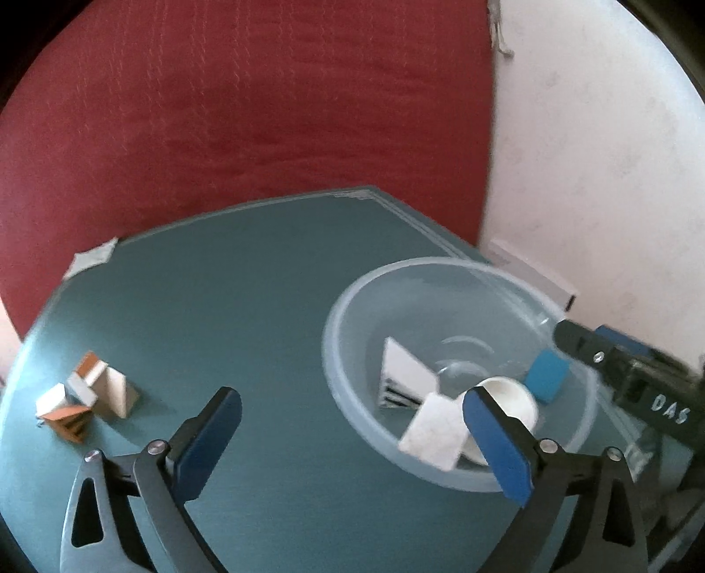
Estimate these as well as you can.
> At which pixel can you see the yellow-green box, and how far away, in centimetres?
I don't see the yellow-green box anywhere in the frame.
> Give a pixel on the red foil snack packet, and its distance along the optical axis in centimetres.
No red foil snack packet in view, so I can't say.
> Which has the larger depth value, the surface at x=511, y=236 or the surface at x=452, y=127?
I'd go with the surface at x=511, y=236.
> Locate the table and estimate the distance from the camera (centimetres).
x=247, y=273, 30.2 cm
